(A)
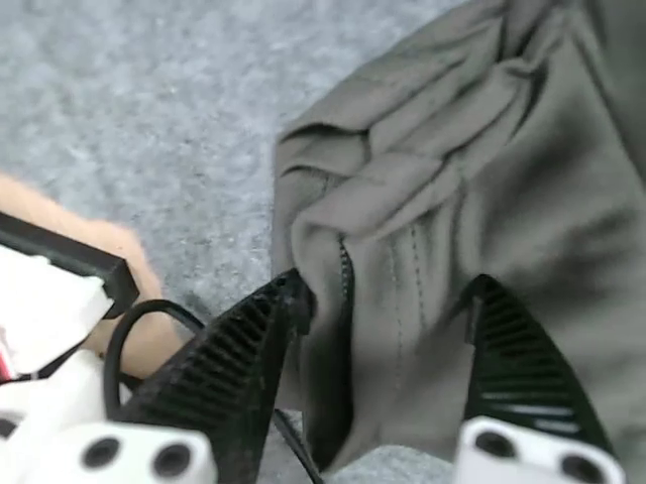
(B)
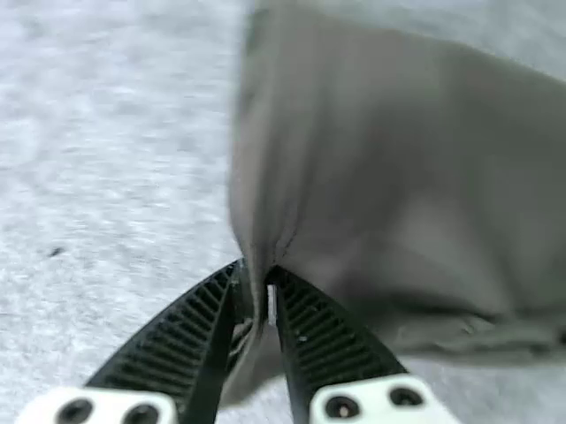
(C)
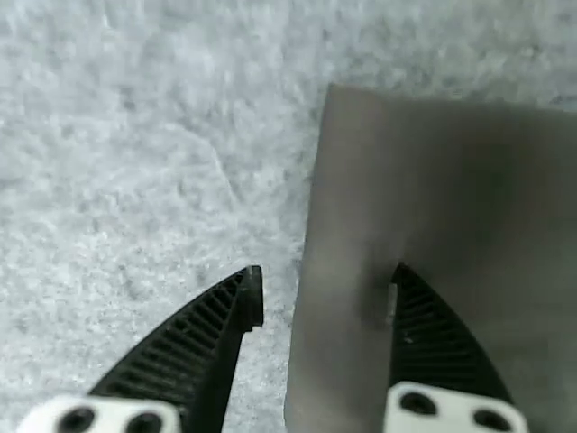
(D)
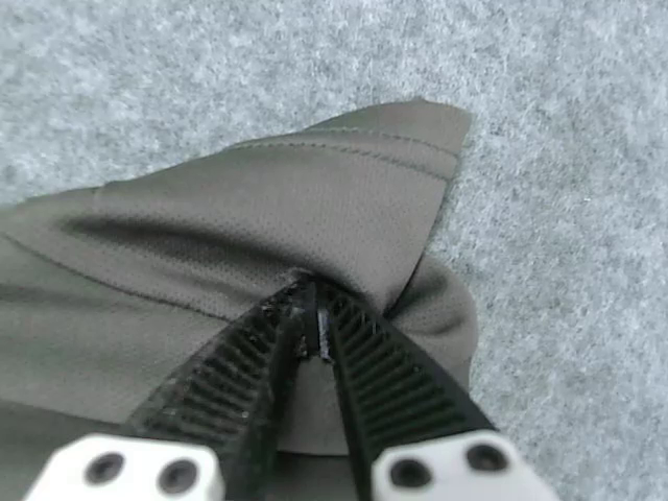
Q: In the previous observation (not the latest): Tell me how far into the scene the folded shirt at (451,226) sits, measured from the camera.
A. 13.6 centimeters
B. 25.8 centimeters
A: A.
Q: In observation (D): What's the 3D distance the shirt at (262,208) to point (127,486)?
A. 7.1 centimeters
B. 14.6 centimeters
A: A.
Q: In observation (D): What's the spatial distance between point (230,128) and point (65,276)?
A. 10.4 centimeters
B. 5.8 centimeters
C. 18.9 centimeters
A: B.
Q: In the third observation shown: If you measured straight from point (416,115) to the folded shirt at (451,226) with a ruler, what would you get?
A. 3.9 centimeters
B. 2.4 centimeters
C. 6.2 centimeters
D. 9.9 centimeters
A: A.
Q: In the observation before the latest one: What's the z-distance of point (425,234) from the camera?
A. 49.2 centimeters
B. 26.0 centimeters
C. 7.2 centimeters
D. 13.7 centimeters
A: D.
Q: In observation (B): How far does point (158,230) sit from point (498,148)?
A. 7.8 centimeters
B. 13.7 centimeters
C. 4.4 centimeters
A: B.
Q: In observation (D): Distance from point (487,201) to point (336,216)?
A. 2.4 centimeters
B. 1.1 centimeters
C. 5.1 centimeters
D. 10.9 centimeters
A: C.
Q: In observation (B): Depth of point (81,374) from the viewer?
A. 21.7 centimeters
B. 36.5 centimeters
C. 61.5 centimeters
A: A.
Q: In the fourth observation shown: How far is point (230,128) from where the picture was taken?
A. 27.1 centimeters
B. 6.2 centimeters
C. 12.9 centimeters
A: C.
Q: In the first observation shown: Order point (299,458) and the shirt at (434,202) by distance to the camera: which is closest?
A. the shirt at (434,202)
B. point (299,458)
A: A.
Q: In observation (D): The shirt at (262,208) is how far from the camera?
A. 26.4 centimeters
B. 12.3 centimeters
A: B.
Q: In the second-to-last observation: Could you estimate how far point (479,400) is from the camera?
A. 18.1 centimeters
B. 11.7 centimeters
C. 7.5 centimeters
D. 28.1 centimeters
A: C.
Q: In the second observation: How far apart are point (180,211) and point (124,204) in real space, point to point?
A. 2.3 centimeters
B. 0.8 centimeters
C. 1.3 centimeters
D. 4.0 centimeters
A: A.
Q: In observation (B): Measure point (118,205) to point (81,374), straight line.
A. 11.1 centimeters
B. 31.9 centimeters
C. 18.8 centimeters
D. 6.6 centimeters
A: A.
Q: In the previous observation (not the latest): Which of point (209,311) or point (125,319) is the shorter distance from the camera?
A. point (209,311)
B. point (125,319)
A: A.
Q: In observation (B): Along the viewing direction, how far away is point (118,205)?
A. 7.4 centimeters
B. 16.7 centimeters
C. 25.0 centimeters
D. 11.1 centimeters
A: B.
